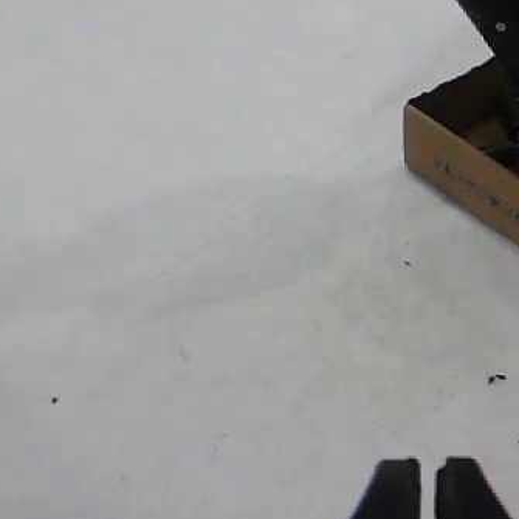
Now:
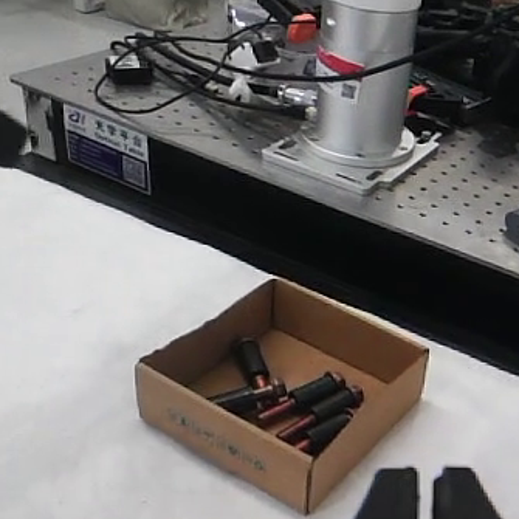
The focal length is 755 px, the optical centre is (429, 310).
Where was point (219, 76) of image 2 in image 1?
out of view
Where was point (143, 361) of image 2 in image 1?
[411, 103]
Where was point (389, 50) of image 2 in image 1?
out of view
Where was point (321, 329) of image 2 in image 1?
out of view
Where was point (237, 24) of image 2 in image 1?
out of view
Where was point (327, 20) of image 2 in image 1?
out of view
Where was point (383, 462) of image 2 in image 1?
out of view
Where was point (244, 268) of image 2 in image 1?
hidden
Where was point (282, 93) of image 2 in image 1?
out of view
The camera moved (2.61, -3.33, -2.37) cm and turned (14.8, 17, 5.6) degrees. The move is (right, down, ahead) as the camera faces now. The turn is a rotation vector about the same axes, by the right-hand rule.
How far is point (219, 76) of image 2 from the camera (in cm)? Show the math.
Match in image 1: out of view, so can't triangulate
Depth by eye: about 85.5 cm
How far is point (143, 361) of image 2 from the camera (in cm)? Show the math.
Match in image 1: (411, 103)
Lens distortion: small
Corrected for the turn = (411, 103) rotated by (-14.8, -17, -5.6) degrees = (171, 312)
Shift in y = 312 - 361 = -49 px
Pixels from centre = 312 - 310 = 2 px
Depth = (focal length * move down - pixels from centre * move ahead) / shift = (755 * (-3.33) - 2 * (-2.37)) / (-49) = (-2514.15 - (-4.74)) / (-49) = -2509.41 / (-49) = 51.2 cm
